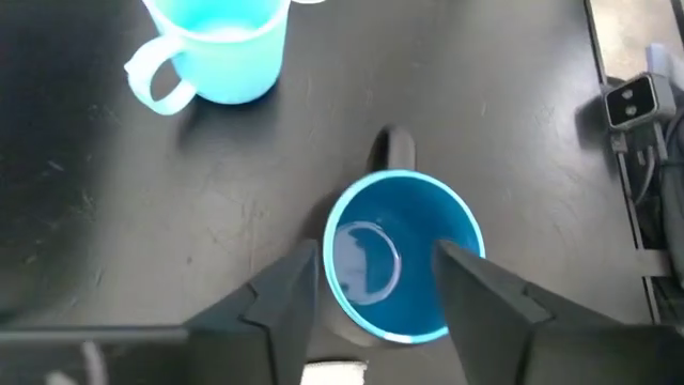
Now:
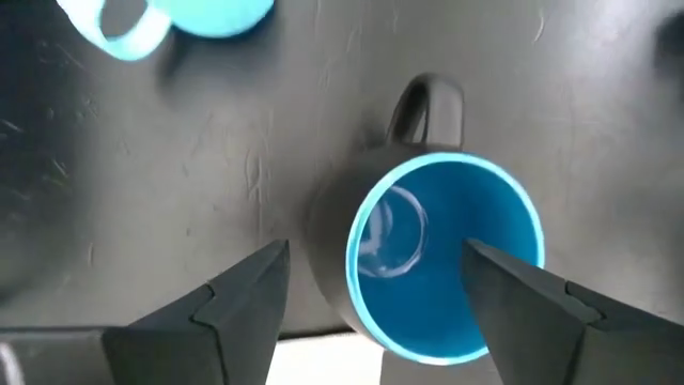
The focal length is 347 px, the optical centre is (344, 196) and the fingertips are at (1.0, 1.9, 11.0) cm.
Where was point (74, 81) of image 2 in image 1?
[112, 135]
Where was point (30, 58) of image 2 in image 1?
[82, 116]
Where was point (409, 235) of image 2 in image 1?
[386, 268]
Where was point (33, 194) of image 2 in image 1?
[60, 222]
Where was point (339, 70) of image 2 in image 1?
[324, 132]
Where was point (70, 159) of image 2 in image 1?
[96, 195]
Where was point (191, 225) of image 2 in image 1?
[192, 254]
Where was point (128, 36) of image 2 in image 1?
[164, 99]
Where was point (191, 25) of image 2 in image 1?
[211, 94]
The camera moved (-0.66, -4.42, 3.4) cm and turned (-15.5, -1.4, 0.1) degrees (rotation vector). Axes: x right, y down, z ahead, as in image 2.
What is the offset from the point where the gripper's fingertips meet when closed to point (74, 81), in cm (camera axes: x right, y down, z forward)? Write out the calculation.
In image 1: (112, 135)
Lens distortion: small
With the camera's turn undone = (112, 135) rotated by (15.5, 1.4, -0.1) degrees = (104, 33)
Parallax in y = 33 - 81 = -48 px
Pixels from centre = 33 - 196 = -163 px
Depth = (focal length × move down - pixels from centre × move ahead) / parallax = (347 × (-4.42) - (-163) × 3.4) / (-48) = (-1533.74 - (-554.2)) / (-48) = -979.54 / (-48) = 20.4 cm
Right of the camera ≈ -16.2 cm
Down from the camera ≈ -6.8 cm
Offset = (right, down, depth) - fingertips = (-16.2, -6.8, 20.4) - (1.0, 1.9, 11.0) = (-17.2, -8.7, 9.4) cm
Would the fingertips close on that exact spot? no
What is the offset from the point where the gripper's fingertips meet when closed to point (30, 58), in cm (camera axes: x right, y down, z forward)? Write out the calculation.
In image 1: (82, 116)
Lens distortion: small
With the camera's turn undone = (82, 116) rotated by (15.5, 1.4, -0.1) degrees = (68, 11)
Parallax in y = 11 - 58 = -47 px
Pixels from centre = 11 - 196 = -185 px
Depth = (focal length × move down - pixels from centre × move ahead) / parallax = (347 × (-4.42) - (-185) × 3.4) / (-47) = (-1533.74 - (-629)) / (-47) = -904.74 / (-47) = 19.2 cm
Right of the camera ≈ -17.6 cm
Down from the camera ≈ -7.7 cm
Offset = (right, down, depth) - fingertips = (-17.6, -7.7, 19.2) - (1.0, 1.9, 11.0) = (-18.6, -9.6, 8.2) cm
Would the fingertips close on that exact spot? no
